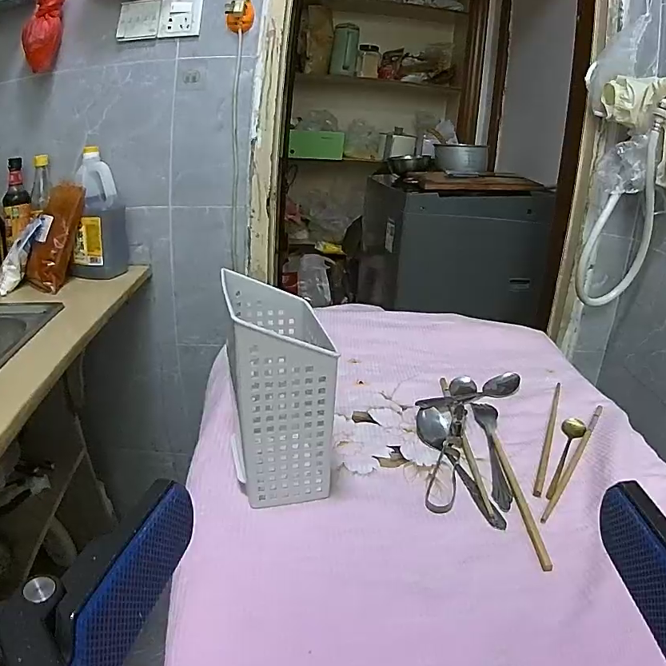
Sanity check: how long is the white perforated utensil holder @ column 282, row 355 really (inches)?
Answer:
7.3 in
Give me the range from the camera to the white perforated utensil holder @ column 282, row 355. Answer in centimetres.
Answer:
32.9 cm
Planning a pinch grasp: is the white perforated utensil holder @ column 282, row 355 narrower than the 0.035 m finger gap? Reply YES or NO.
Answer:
NO
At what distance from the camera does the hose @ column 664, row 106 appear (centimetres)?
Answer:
77.7 cm
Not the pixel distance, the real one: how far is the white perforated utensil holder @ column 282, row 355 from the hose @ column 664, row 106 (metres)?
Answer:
0.887 m
